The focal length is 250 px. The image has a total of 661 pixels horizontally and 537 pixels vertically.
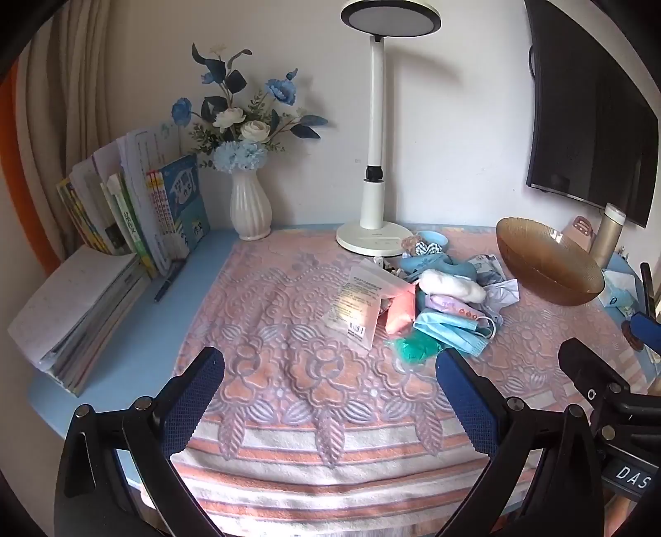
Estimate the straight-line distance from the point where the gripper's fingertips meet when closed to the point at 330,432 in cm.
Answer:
13.6

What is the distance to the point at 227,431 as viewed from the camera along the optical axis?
0.20m

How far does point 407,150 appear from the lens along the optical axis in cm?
48.3

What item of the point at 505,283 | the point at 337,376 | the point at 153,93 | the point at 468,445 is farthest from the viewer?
the point at 153,93

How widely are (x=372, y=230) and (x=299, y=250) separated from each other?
156 mm

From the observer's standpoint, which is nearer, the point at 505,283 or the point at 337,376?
the point at 337,376

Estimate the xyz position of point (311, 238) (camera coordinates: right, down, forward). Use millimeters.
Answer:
(-31, -74, 496)

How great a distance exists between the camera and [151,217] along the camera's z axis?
1.286 feet

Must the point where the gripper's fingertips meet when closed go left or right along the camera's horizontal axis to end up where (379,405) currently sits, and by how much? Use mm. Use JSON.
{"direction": "right", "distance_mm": 53}

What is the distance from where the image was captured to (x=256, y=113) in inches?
15.38

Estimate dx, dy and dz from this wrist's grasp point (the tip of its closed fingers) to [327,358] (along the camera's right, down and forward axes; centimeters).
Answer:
(0.1, 6.0, 15.1)

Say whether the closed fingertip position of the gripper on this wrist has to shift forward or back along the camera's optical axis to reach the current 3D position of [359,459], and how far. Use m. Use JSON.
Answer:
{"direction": "forward", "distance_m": 0.054}

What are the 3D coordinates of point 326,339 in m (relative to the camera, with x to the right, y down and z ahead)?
(-0.001, 0.077, 0.304)

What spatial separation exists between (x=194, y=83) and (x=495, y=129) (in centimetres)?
68.4

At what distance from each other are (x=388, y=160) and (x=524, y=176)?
0.39 metres

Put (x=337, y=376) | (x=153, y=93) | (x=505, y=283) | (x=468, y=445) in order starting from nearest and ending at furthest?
(x=468, y=445) < (x=337, y=376) < (x=505, y=283) < (x=153, y=93)

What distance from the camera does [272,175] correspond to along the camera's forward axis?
20.56 inches

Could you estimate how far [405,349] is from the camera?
0.841ft

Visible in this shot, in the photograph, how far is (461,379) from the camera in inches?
3.19

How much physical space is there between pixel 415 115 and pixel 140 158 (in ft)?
1.80

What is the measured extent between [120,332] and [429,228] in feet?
2.17

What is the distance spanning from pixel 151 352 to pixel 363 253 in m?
0.38

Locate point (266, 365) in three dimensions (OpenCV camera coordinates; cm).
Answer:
(-6.9, 10.2, 27.1)

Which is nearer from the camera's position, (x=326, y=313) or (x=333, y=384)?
(x=333, y=384)

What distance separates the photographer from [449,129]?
44.5 centimetres

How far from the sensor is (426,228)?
21.80 inches

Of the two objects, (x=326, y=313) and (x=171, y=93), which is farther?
(x=171, y=93)
